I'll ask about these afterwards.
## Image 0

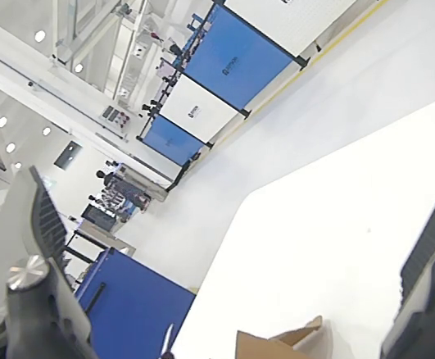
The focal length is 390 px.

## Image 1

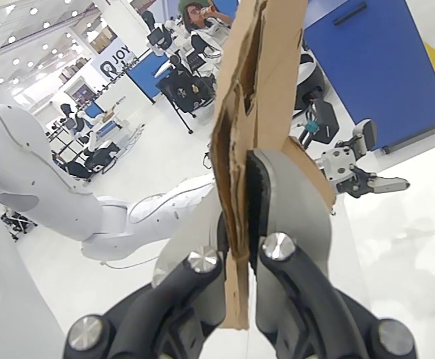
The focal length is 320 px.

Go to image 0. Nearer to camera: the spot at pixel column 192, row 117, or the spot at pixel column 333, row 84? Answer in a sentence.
Of the two, the spot at pixel column 192, row 117 and the spot at pixel column 333, row 84, the one nearest the camera is the spot at pixel column 333, row 84.

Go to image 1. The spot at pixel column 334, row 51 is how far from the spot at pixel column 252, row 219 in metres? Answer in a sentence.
The 3D distance between the spot at pixel column 252, row 219 and the spot at pixel column 334, row 51 comes to 1.54 metres.

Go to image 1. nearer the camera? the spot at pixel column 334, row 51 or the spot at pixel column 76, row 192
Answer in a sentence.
The nearer to the camera, of the spot at pixel column 334, row 51 and the spot at pixel column 76, row 192, is the spot at pixel column 76, row 192.

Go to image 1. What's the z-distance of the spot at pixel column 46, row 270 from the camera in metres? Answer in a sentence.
The spot at pixel column 46, row 270 has a depth from the camera of 3.35 metres.

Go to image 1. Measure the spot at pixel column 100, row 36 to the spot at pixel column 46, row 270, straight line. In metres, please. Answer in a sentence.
As the crow flies, the spot at pixel column 100, row 36 to the spot at pixel column 46, row 270 is 4.48 metres.

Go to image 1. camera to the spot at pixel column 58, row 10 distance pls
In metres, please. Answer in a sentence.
The depth at the spot at pixel column 58, row 10 is 5.57 metres.

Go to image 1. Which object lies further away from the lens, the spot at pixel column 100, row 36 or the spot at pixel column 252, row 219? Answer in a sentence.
When the spot at pixel column 100, row 36 and the spot at pixel column 252, row 219 are compared by camera distance, the farther is the spot at pixel column 100, row 36.

